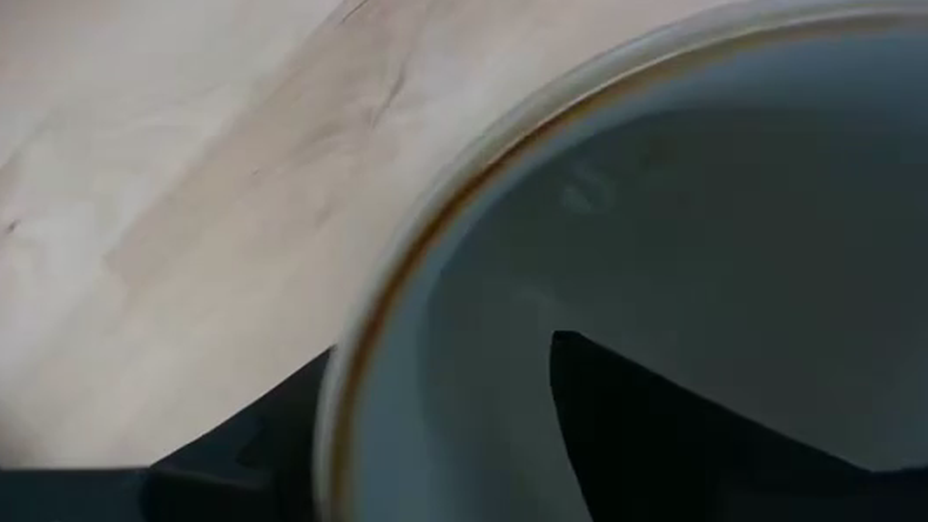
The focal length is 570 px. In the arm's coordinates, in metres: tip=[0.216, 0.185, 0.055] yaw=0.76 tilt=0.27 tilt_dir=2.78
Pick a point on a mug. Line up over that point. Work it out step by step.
Mug: at (695, 213)
Where the gripper would land: (463, 298)
Error right in the picture ≈ 0.067 m
Error up in the picture ≈ 0.026 m
Picture right, in the arm's axes = (cos(yaw), sin(yaw)) = (cos(0.76), sin(0.76)) = (0.725, 0.689)
Picture up, in the arm's axes = (-sin(yaw), cos(yaw)) = (-0.689, 0.725)
Move = error right · picture right + error up · picture up = 0.067 · (0.725, 0.689) + 0.026 · (-0.689, 0.725) = (0.031, 0.065) m
New position = tip + move = (0.216, 0.185) + (0.031, 0.065) = (0.247, 0.250) m
Distance to move = √(0.031² + 0.065²) = 0.072 m
Already lined up (within 0.02 m)? 0.072 ≥ 0.02, so no
